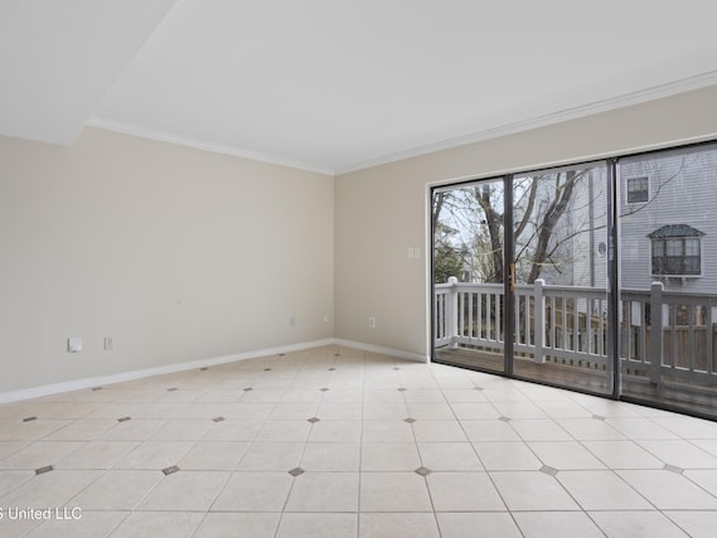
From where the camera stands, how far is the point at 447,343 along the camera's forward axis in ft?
17.0

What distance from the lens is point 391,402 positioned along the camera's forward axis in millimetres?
3327

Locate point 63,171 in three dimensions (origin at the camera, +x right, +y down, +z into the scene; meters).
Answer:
(-2.74, -0.90, 3.68)

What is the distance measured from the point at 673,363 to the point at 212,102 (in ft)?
14.9

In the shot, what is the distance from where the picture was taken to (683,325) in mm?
3036

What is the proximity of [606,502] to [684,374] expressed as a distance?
1.91 m

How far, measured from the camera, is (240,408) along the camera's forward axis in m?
3.22

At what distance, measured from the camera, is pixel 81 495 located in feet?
6.69

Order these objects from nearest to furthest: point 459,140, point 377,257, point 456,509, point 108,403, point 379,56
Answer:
point 456,509 < point 379,56 < point 108,403 < point 459,140 < point 377,257

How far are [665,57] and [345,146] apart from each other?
3.11 meters

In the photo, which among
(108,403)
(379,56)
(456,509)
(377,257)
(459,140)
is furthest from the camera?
(377,257)

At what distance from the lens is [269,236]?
16.7 ft

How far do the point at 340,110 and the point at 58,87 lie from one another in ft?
6.81

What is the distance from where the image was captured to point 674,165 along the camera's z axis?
2.99 m

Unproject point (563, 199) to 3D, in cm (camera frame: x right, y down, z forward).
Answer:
(200, -67, 363)

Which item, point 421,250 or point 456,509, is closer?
point 456,509

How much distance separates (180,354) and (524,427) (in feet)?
11.8

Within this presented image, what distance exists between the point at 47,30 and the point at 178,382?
10.0ft

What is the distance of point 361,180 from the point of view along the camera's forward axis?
5378 millimetres

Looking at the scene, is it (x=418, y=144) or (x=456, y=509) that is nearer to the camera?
(x=456, y=509)

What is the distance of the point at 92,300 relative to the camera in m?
3.83

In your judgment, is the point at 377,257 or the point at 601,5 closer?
the point at 601,5

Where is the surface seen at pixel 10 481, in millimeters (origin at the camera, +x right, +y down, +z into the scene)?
(-1908, 1171, 2186)
